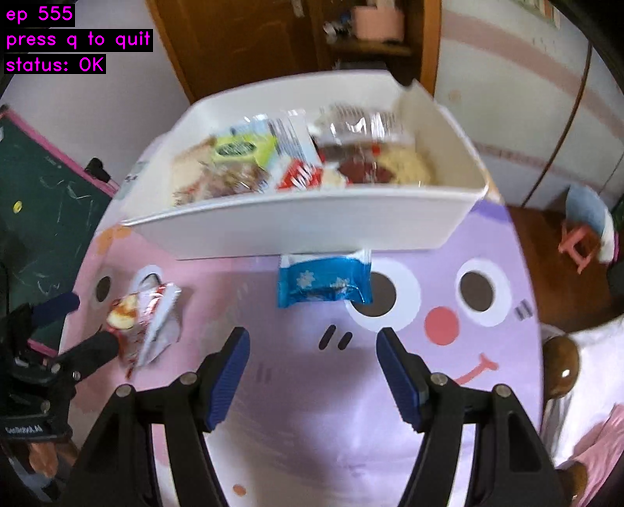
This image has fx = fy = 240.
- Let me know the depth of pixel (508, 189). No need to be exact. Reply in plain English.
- 0.87 metres from the camera.
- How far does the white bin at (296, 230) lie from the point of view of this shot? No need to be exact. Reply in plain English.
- Roughly 0.18 metres from the viewpoint.
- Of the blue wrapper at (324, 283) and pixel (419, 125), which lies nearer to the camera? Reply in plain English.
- That would be the blue wrapper at (324, 283).
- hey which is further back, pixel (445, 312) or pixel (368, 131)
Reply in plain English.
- Pixel (368, 131) sits farther back.
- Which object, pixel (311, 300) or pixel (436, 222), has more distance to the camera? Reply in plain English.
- That's pixel (311, 300).
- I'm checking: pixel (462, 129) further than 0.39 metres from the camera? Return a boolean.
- true
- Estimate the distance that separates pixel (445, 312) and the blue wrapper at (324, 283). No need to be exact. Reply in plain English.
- My estimate is 0.11 metres.
